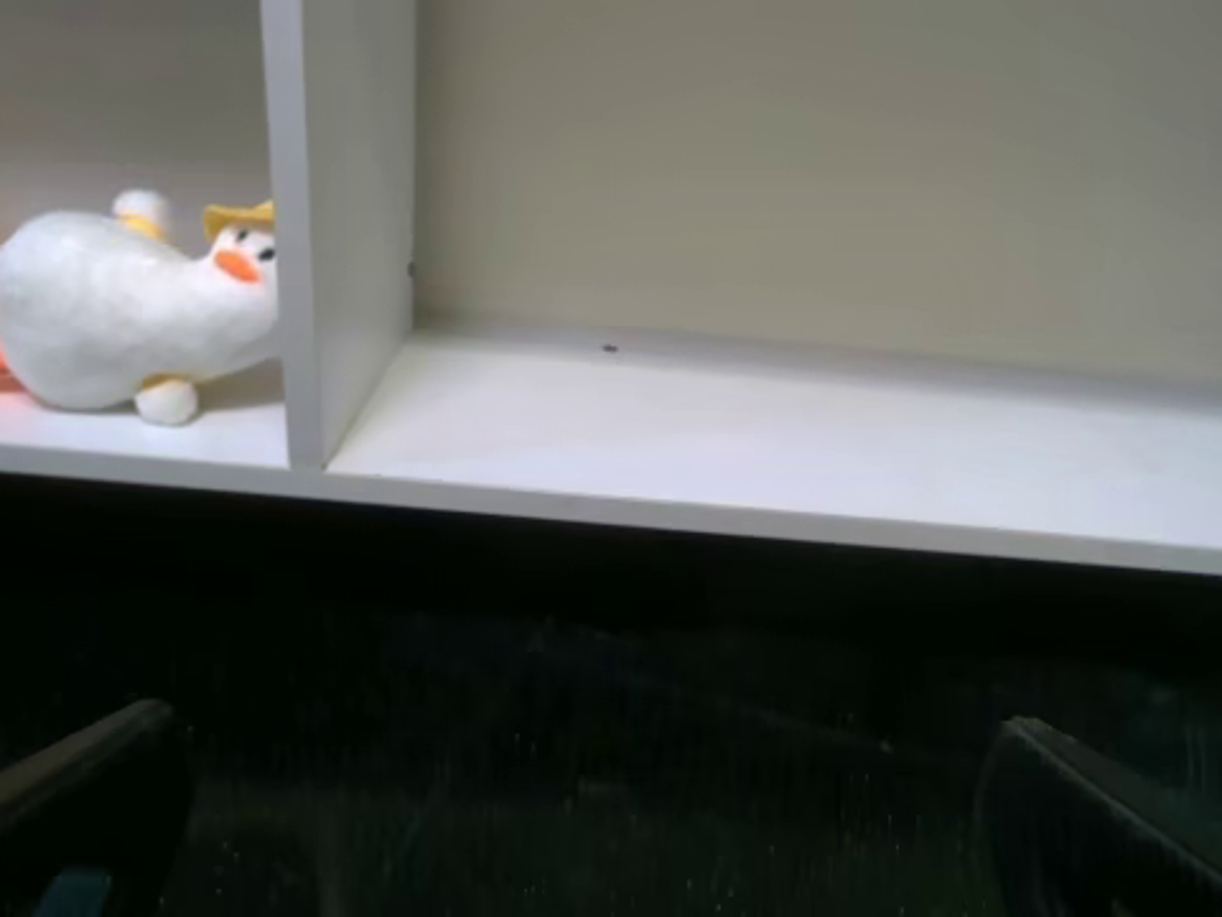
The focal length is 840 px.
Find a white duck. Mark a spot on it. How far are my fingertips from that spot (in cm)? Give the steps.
Where the fingertips would meet: at (589, 723), depth ≈ 9.9 cm
White duck: at (128, 319), depth ≈ 30.2 cm
Ahead = object depth - fingertip depth = 30.2 - 9.9 = 20.3 cm
Right of the fingertips ≈ -16.7 cm
Down from the fingertips ≈ -8.4 cm
Distance = √(ahead² + right² + down²) = √(20.3² + (-16.7)² + (-8.4)²) = 27.6 cm
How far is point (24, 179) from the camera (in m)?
0.412
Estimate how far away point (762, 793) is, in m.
0.309
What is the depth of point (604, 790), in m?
0.302
